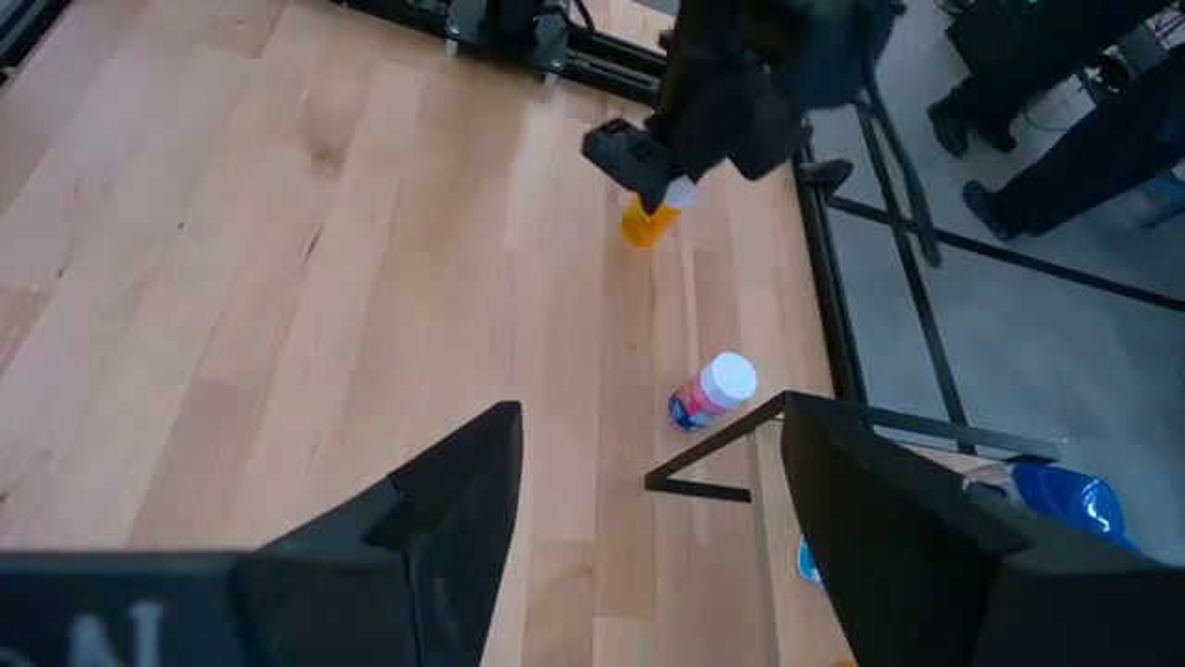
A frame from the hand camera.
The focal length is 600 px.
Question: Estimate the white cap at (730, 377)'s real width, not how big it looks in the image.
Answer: 3.8 centimetres

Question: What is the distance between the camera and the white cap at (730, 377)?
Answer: 44.2 centimetres

